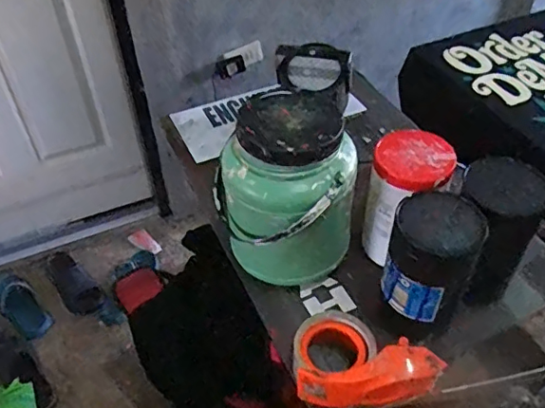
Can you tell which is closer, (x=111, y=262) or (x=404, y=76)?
(x=404, y=76)

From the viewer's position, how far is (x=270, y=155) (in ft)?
1.945

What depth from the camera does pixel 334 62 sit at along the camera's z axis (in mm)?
957

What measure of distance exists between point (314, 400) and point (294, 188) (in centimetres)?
23.5

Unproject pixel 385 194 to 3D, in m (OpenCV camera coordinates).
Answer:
(0.139, -0.012, 0.665)

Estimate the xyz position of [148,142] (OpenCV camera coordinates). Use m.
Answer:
(-0.480, -0.237, 2.102)

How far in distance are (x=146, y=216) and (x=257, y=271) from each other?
5.032 ft

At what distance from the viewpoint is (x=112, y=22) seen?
1858mm

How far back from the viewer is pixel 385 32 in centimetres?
219.4

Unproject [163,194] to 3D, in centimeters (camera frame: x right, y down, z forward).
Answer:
(-43.5, -3.6, 217.4)

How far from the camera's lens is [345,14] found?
202.3 centimetres

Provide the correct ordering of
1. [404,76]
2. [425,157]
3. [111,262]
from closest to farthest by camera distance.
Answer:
1. [425,157]
2. [404,76]
3. [111,262]

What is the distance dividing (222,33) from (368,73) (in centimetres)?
65.9

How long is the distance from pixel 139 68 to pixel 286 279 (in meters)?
1.460

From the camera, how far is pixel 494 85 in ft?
3.541

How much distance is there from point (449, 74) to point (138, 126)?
129.9 cm

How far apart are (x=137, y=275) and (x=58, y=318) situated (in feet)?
2.899

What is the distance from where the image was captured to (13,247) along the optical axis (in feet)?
6.569

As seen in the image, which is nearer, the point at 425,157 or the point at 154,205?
the point at 425,157

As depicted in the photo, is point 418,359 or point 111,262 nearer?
point 418,359

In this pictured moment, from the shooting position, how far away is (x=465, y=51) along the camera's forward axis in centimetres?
118.4

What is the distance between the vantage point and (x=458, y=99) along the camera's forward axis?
108.3 cm

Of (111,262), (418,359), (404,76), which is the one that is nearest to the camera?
(418,359)
